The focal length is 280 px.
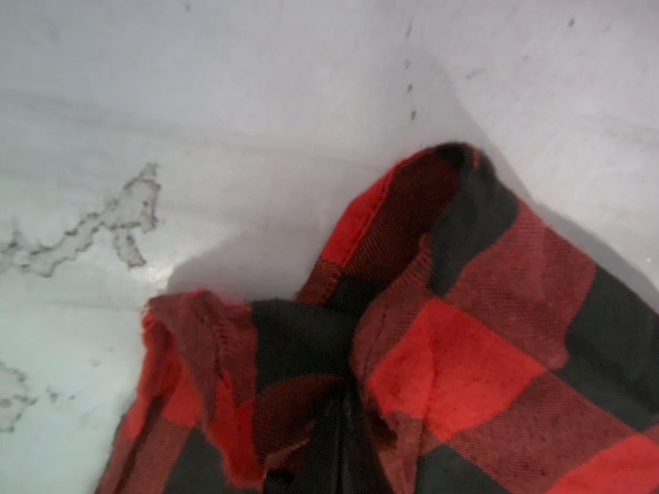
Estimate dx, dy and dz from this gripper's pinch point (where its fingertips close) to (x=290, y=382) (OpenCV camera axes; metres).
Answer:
(-0.015, -0.015, -0.017)

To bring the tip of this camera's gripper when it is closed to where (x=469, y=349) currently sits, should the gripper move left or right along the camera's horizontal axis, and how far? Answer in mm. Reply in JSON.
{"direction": "right", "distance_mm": 33}

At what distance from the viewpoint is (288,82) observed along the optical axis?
64mm

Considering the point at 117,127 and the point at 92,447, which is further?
the point at 92,447

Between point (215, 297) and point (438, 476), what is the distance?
8.9 cm

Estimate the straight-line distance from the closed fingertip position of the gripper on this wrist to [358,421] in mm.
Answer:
20

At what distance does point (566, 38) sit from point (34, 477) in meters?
0.196

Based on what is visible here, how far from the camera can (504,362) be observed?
0.074 m

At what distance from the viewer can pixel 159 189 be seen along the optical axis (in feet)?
0.227

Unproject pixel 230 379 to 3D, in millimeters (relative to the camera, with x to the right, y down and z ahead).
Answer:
(-24, 31, 72)

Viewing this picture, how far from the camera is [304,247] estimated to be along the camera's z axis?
7.8 cm

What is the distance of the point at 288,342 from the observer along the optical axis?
0.253 feet

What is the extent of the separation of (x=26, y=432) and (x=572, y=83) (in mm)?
182

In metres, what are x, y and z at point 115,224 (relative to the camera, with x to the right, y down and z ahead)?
(-0.052, -0.005, 0.071)

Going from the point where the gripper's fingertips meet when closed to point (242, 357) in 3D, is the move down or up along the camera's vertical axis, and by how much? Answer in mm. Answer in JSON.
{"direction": "up", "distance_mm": 24}

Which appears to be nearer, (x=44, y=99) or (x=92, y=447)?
(x=44, y=99)

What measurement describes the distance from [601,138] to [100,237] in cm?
13.9

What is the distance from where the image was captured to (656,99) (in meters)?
0.074

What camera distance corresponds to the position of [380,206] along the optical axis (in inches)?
2.91

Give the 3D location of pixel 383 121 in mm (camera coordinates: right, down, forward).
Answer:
(14, -30, 69)

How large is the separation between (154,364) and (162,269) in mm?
26

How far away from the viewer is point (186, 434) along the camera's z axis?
0.085 meters

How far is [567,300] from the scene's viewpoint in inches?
3.02

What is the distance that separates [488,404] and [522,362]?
1.5cm

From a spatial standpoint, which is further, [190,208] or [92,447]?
[92,447]
